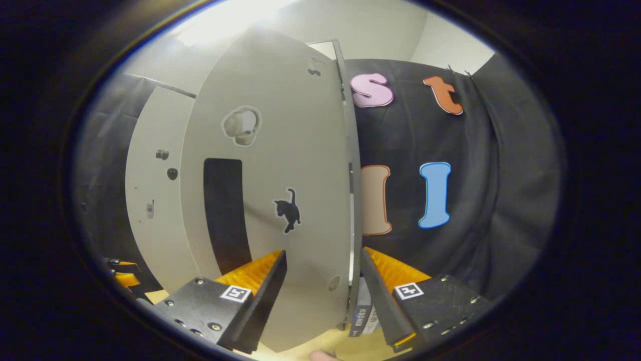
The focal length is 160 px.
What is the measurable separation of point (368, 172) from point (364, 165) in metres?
0.038

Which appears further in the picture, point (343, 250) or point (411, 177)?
point (411, 177)

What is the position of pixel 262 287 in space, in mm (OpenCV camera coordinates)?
(-37, 72, 75)

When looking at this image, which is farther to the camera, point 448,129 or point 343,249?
point 448,129

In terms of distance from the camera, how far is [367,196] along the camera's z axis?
2.111 ft

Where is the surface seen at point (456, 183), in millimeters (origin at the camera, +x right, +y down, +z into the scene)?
(614, -7, 543)

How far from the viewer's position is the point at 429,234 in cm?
58.1

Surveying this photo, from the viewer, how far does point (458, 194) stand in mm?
541

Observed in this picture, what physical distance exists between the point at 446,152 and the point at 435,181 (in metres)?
0.163

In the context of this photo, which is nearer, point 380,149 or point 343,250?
point 343,250

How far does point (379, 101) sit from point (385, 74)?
214mm

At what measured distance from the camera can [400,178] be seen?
0.608m

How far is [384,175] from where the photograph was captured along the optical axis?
0.623m

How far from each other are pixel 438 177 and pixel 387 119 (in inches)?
14.38

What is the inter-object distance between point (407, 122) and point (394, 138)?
113 millimetres

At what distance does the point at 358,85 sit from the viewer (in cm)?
63.0

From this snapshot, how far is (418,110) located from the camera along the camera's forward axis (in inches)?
22.32

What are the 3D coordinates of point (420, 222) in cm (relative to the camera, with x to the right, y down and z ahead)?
(43.5, 19.0, 59.1)

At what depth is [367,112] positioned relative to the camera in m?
0.628

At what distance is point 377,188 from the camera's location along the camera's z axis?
63.2 cm

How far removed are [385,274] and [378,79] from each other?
0.874 metres
